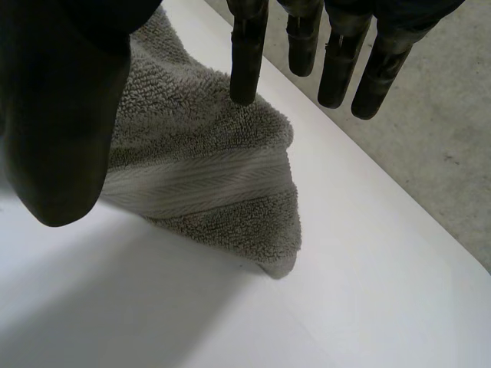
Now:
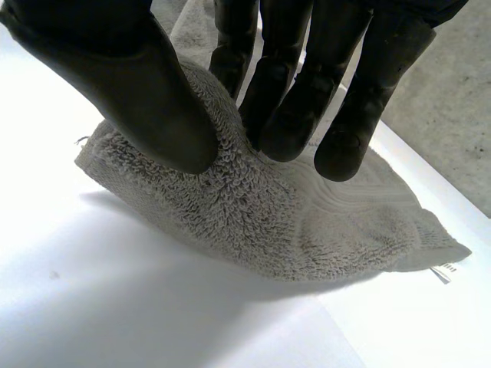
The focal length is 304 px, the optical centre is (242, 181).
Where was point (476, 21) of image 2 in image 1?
out of view
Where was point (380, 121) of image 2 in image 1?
[288, 80]
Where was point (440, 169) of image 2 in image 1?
[336, 121]
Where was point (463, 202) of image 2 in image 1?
[353, 147]
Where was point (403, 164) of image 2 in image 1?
[304, 118]
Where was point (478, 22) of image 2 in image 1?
out of view
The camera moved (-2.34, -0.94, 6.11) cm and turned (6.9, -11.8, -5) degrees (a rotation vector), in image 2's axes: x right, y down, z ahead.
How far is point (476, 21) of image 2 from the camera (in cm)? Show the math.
Match in image 1: out of view, so can't triangulate
Depth ~ 53.7 cm
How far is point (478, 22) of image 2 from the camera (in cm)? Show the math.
Match in image 1: out of view, so can't triangulate
Depth ~ 53.5 cm
